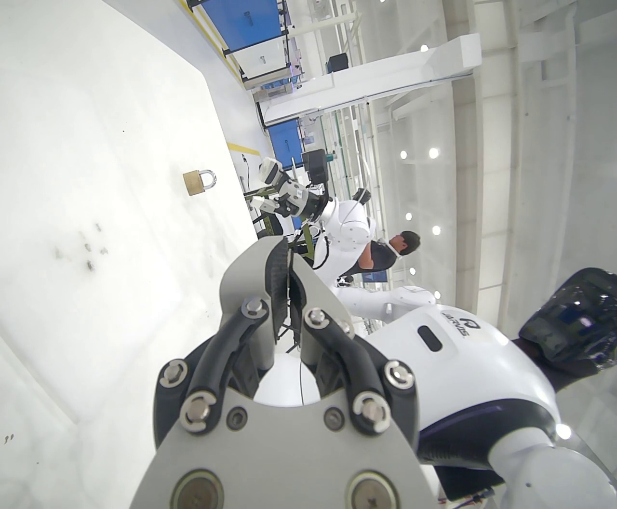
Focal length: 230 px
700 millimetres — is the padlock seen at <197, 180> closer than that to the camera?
yes
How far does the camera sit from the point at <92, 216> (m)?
Roughly 0.241 metres from the viewpoint.
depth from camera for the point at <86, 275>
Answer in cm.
I'd say 22.1 centimetres.
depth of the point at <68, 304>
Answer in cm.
19.7 centimetres, roughly.
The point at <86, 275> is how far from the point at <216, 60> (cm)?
That's roughly 422.1 centimetres.
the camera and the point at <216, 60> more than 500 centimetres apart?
no
